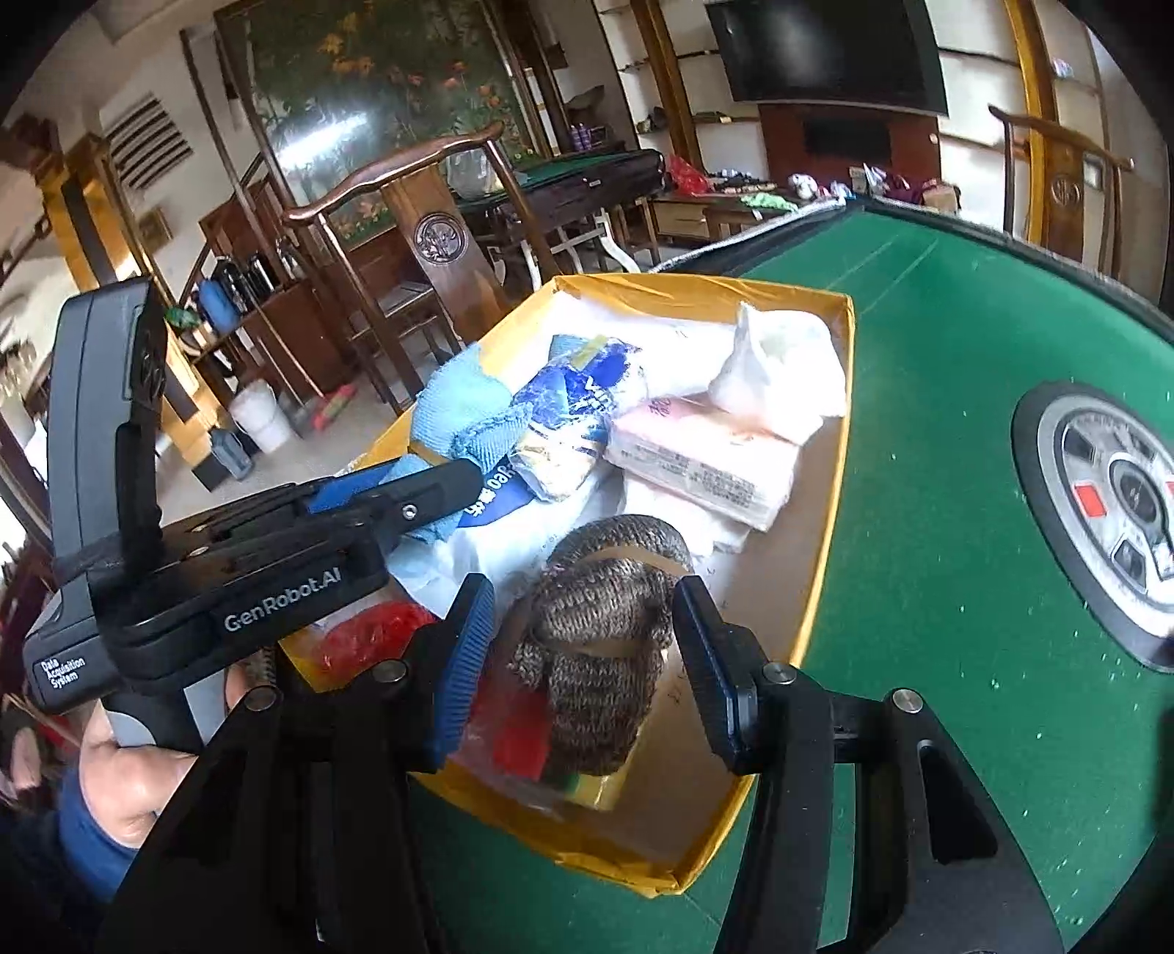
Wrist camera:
Query: hey, quick one: if someone slid the brown knit over to the blue-topped packet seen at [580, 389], would it be getting closer to the camera or farther from it?
a. farther
b. closer
Result: a
Query: The pink tissue pack stays put; to reach it, must the brown knit move farther from the camera or closer to it?
a. closer
b. farther
Result: b
Query: If the robot picked up the brown knit, which way would it have to carry it in the image to reach the blue-topped packet, down or up?
a. down
b. up
Result: b
Query: quick one: in the image, would the brown knit go down or up to get to the pink tissue pack?
a. up
b. down
Result: a
